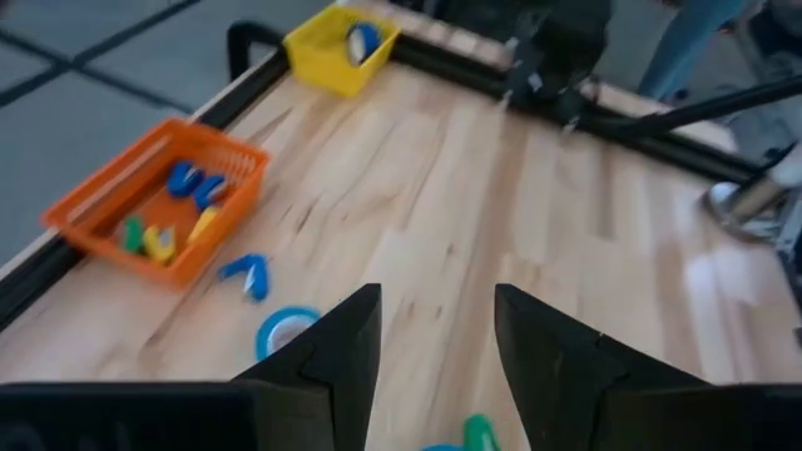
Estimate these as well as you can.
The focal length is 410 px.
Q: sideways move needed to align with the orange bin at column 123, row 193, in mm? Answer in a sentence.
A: The side-to-side move that centers the gripper on the orange bin is 266 millimeters to the left.
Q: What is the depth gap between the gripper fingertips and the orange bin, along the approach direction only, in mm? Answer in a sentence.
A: For the fingertips to be even with the orange bin, the arm must advance 257 millimeters.
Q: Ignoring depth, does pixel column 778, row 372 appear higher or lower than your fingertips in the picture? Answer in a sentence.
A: Pixel column 778, row 372 is lower in the picture.
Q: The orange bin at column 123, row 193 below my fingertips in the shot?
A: No.
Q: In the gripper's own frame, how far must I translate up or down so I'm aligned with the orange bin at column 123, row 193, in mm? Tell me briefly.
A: The gripper should go 39 millimeters down.
